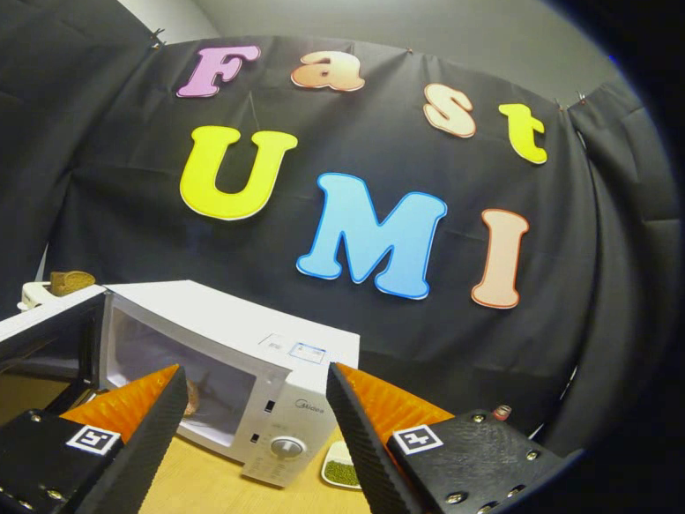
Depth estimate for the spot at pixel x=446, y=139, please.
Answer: roughly 28.9 inches
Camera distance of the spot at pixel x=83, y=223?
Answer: roughly 25.4 inches
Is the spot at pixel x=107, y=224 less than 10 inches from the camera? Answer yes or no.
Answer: no
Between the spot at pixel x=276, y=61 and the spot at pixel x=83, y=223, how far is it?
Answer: roughly 37.7 inches
